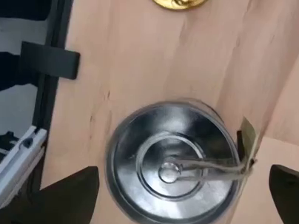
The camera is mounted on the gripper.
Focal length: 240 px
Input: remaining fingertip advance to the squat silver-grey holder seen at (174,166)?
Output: about 0.016 m
